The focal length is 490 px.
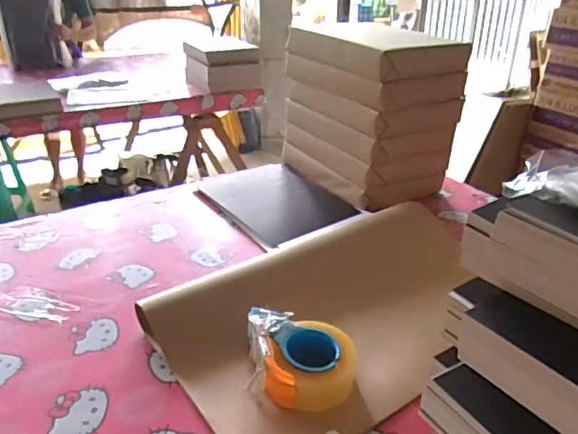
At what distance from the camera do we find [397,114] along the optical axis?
1.063 m

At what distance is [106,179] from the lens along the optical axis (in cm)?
238.5

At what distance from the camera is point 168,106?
208.8 centimetres

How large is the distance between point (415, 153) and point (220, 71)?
1235 mm

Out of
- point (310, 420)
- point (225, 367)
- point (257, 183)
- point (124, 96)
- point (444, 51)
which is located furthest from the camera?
point (124, 96)

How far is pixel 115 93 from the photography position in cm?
220.2

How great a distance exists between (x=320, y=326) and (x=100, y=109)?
1590 millimetres

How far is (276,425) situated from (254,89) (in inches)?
73.22

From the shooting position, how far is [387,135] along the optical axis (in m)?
1.074

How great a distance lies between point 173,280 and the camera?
0.922 metres

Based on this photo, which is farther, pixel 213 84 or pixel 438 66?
pixel 213 84

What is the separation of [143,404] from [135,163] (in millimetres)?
2304

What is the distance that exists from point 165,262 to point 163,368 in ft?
0.951

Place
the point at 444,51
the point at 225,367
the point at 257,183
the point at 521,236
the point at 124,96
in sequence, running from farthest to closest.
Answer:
the point at 124,96
the point at 257,183
the point at 444,51
the point at 225,367
the point at 521,236

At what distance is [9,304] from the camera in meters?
0.848

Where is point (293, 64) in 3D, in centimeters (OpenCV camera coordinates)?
(1.2, -39.5, 128.1)

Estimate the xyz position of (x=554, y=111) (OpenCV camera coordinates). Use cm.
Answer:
(96.7, -38.3, 179.9)

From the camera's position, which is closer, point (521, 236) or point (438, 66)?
point (521, 236)

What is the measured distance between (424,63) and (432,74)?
1.68 inches

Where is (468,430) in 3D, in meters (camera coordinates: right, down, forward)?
(0.189, 0.225, 0.520)

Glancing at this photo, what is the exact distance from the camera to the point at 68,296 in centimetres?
86.8

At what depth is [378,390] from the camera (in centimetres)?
69.1

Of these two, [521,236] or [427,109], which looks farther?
[427,109]
